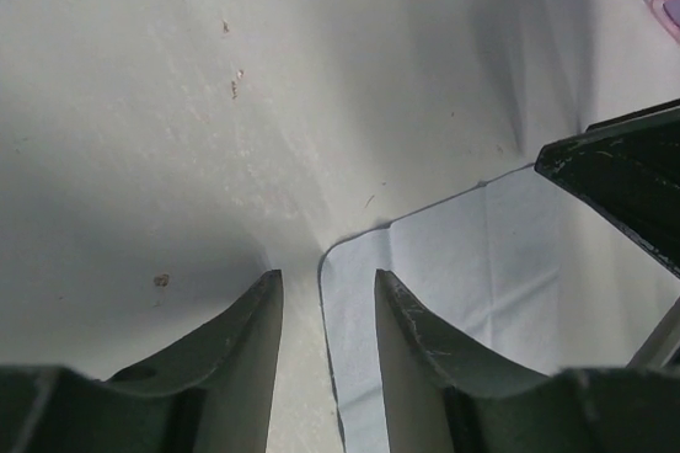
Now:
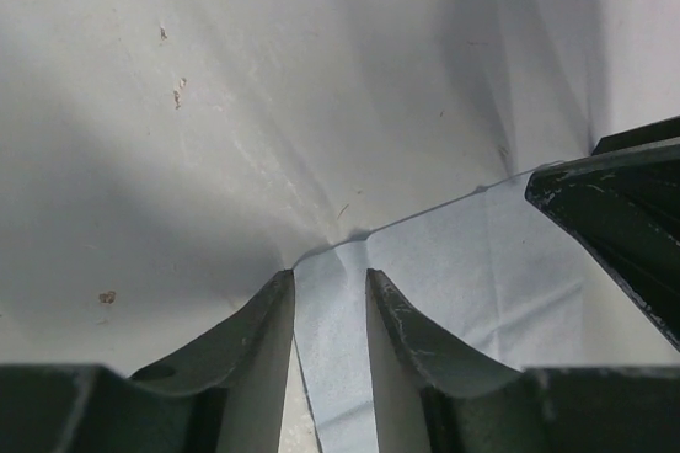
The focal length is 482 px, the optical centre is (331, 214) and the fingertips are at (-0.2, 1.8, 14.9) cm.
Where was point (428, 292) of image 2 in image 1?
[436, 279]
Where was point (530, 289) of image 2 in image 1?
[518, 277]
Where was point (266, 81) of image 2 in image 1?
[314, 74]
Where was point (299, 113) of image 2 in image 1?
[338, 107]
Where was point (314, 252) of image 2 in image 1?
[345, 239]
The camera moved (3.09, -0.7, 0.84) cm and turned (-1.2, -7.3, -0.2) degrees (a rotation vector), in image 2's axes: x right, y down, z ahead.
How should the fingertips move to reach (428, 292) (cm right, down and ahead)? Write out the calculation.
Same point in image 1: (436, 279)
Lens distortion: small
Without the rotation = (436, 279) rotated by (1.2, 7.3, 0.2) degrees = (502, 271)
Disparity in x = 502 - 428 = 74 px
Pixels from centre = 502 - 331 = 171 px
Depth = (focal length * move right - pixels from centre * move ahead) / disparity = (482 * 3.09 - 171 * 0.84) / 74 = (1489.38 - 143.64) / 74 = 1345.74 / 74 = 18.2 cm
Right of the camera = (x - centre x) * depth / focal length = (428 - 331) * 18.2 / 482 = 3.7 cm
Down from the camera = (y - centre y) * depth / focal length = (292 - 214) * 18.2 / 482 = 2.9 cm
From the fingertips = (right, down, depth) - fingertips = (3.7, 2.9, 18.2) - (-0.2, 1.8, 14.9) = (3.9, 1.1, 3.3) cm
Between the fingers? no
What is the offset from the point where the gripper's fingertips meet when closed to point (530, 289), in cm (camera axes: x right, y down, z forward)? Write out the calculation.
Same point in image 1: (518, 277)
Lens distortion: small
Without the rotation = (518, 277) rotated by (1.2, 7.3, 0.2) degrees = (592, 271)
Disparity in x = 592 - 530 = 62 px
Pixels from centre = 592 - 331 = 261 px
Depth = (focal length * move right - pixels from centre * move ahead) / disparity = (482 * 3.09 - 261 * 0.84) / 62 = (1489.38 - 219.24) / 62 = 1270.14 / 62 = 20.5 cm
Right of the camera = (x - centre x) * depth / focal length = (530 - 331) * 20.5 / 482 = 8.5 cm
Down from the camera = (y - centre y) * depth / focal length = (289 - 214) * 20.5 / 482 = 3.2 cm
From the fingertips = (right, down, depth) - fingertips = (8.5, 3.2, 20.5) - (-0.2, 1.8, 14.9) = (8.7, 1.4, 5.6) cm
Between the fingers? no
